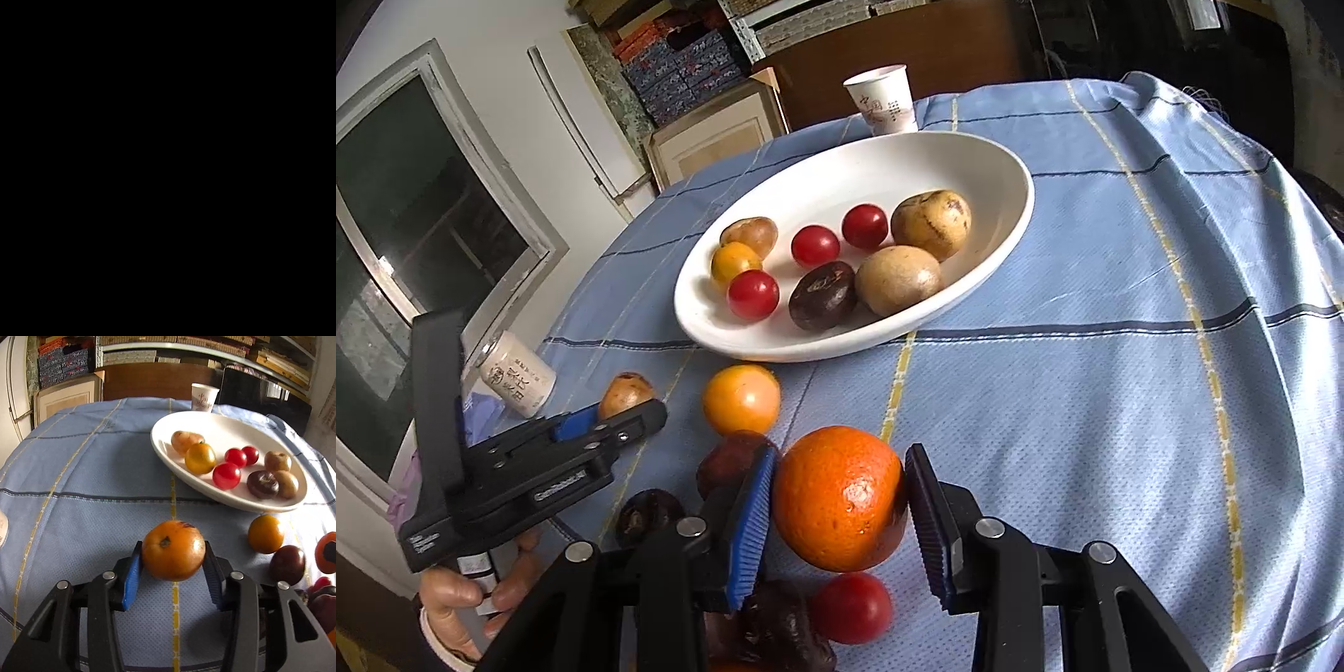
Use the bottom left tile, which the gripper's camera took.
**Tell me if the white oval plate at (226, 421) is beyond 50 centimetres from the camera. Write 1 for yes and 0 for no.**
0

**Depth estimate for the blue tablecloth at (84, 481), please. [centimeters]**
18.5 centimetres

**Compare the paper cup at (204, 398) with the orange persimmon at (173, 553): which one is closer to the camera?**
The orange persimmon

**Guess how far the surface at (73, 493) is from the lens. [centimeters]**
17.1 centimetres

**Does the surface at (221, 615) or the surface at (221, 597) sit farther from the camera?**
The surface at (221, 615)

**Looking at this photo, is the surface at (172, 432) or the loose yellow-orange fruit at (265, 534) farther from where the picture was taken?**
The surface at (172, 432)

**Tell which is farther away: the surface at (146, 496) or the surface at (181, 398).**
The surface at (181, 398)

**Give me the range from the camera to the surface at (72, 509). [centimeters]**
15.6 centimetres

